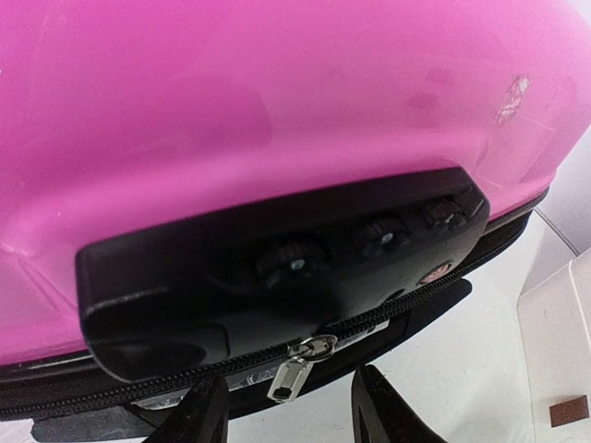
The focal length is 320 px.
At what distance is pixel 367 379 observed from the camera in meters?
0.079

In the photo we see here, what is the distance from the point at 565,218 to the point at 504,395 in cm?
33.9

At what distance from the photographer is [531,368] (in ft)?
0.720

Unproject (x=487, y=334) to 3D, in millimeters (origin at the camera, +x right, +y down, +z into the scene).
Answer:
(182, 103, 241)

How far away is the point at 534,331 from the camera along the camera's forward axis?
231 millimetres

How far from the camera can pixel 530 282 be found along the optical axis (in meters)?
0.289

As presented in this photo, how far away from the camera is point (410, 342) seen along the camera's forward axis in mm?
226

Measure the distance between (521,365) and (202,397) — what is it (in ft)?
0.991

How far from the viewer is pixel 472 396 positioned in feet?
0.668

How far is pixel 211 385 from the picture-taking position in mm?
79

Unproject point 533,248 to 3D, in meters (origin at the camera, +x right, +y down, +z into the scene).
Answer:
(0.314, 0.034, 0.325)

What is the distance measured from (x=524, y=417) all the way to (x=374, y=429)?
0.875ft

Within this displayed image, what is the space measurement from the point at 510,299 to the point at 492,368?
0.282 feet

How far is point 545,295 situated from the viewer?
0.230m

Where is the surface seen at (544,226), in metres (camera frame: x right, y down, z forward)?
(0.372, 0.006, 0.360)

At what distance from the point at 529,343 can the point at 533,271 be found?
0.108 meters

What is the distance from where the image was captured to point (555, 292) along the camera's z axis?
218 millimetres
